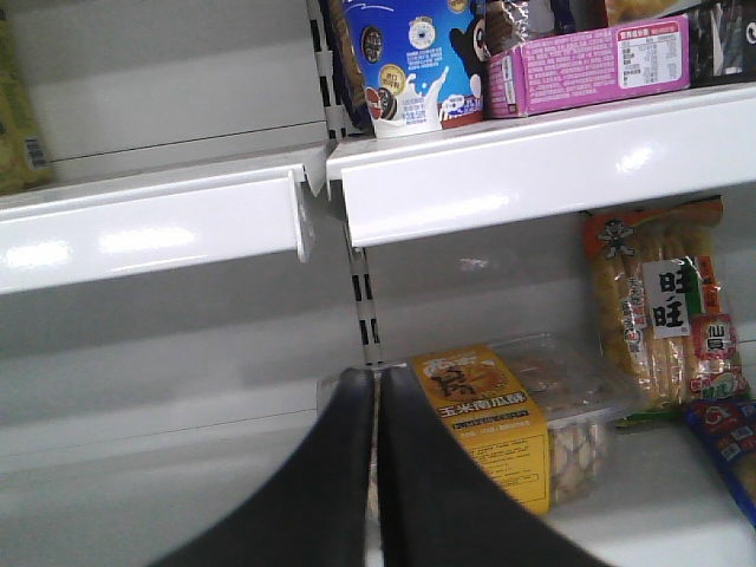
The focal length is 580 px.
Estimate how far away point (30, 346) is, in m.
0.595
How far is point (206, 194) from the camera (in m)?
0.224
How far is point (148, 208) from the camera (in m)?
0.224
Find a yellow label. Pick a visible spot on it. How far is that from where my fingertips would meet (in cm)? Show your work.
Where the fingertips would meet: at (379, 411), depth ≈ 12.0 cm
Yellow label: at (474, 392), depth ≈ 43.7 cm
Ahead = object depth - fingertip depth = 43.7 - 12.0 = 31.7 cm
Right of the fingertips ≈ 7.1 cm
Down from the fingertips ≈ 6.5 cm
Straight-line distance = √(ahead² + right² + down²) = √(31.7² + 7.1² + 6.5²) = 33.1 cm
